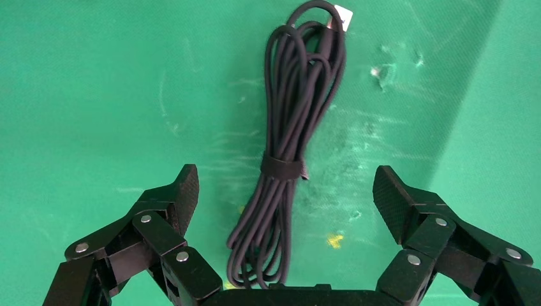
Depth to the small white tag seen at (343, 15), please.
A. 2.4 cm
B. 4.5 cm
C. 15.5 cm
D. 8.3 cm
C.

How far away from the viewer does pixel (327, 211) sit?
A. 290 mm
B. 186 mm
B.

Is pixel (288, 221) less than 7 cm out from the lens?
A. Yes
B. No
B.

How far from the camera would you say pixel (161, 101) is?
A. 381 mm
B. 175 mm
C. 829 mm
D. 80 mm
B.

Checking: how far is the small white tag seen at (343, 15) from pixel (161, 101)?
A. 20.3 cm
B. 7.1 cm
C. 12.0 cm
C.

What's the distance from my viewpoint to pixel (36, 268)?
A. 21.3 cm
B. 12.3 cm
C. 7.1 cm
A.

